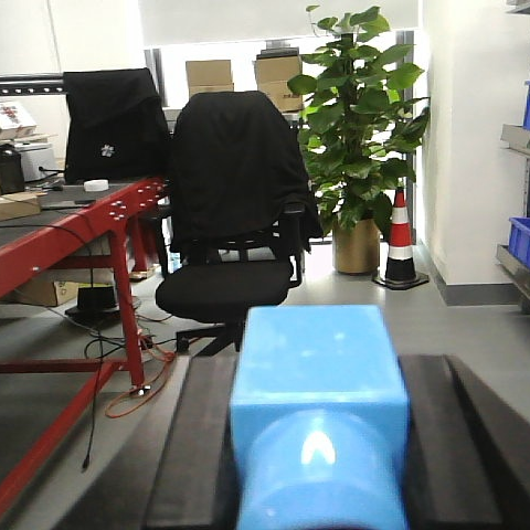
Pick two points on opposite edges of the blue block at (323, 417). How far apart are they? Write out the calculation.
Real span ≈ 2.7 cm
Edges: (231, 417), (407, 417)
Span in the image = 407 − 231 = 176 px
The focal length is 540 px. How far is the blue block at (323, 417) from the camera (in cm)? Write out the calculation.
Distance from the camera = focal length × real span ÷ span in the image = 540 × 2.7 ÷ 176 = 8.3 cm
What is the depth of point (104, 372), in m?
2.12
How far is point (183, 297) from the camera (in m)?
1.97
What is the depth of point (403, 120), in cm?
306.9
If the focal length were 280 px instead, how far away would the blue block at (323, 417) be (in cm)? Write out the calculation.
Distance from the camera = focal length × real span ÷ span in the image = 280 × 2.7 ÷ 176 = 4.3 cm
